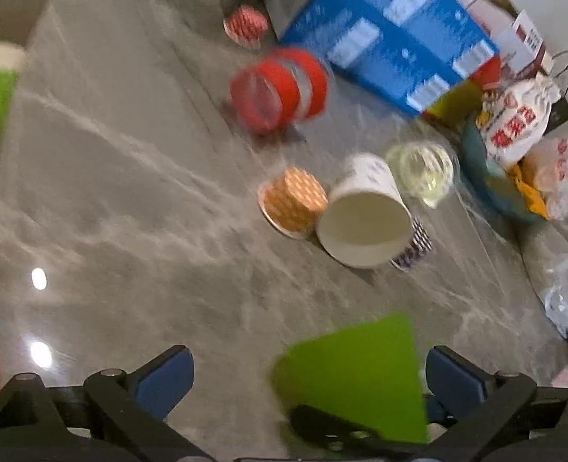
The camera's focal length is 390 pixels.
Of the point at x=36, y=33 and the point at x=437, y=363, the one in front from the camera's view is the point at x=437, y=363.
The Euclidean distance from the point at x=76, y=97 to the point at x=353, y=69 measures 41.2 cm.
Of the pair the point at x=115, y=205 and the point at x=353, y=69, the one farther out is the point at x=353, y=69.
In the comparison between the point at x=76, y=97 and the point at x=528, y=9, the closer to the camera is the point at x=76, y=97.
